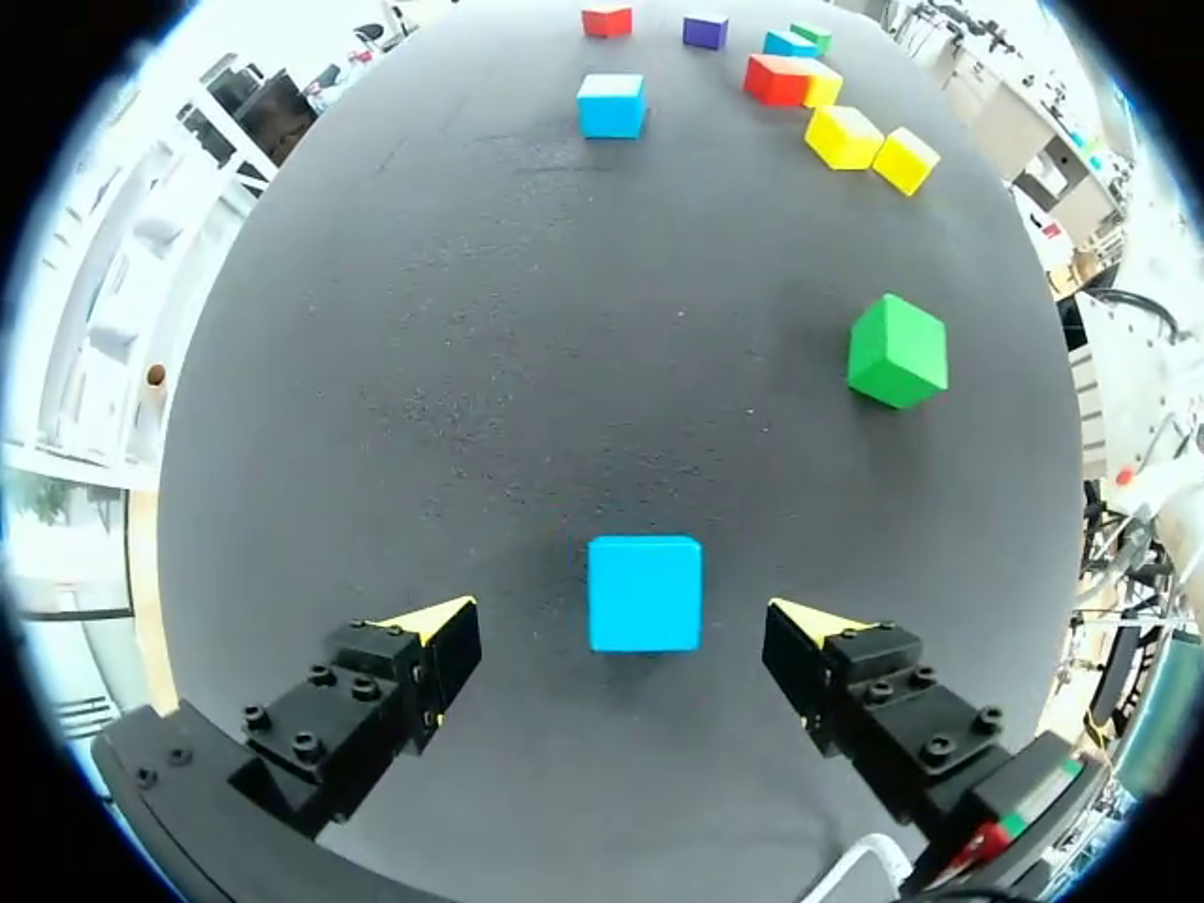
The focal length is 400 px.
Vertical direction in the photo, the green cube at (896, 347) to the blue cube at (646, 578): down.
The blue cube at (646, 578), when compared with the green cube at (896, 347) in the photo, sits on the left.
